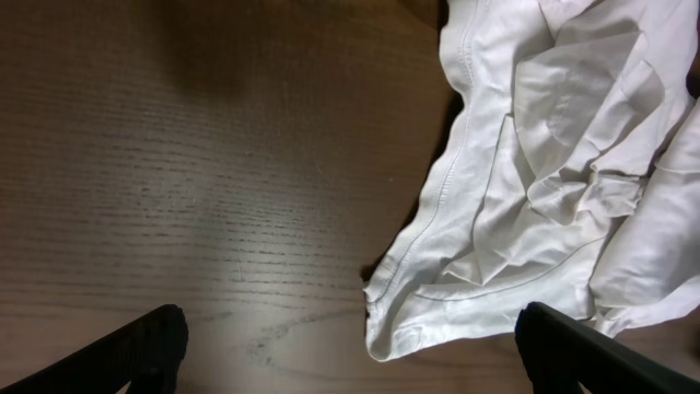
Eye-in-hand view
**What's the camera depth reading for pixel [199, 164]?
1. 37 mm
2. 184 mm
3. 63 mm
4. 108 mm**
2. 184 mm

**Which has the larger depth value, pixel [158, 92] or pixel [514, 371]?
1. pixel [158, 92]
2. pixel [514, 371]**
2. pixel [514, 371]

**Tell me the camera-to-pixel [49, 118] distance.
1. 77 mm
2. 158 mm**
2. 158 mm

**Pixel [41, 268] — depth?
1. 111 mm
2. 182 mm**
2. 182 mm

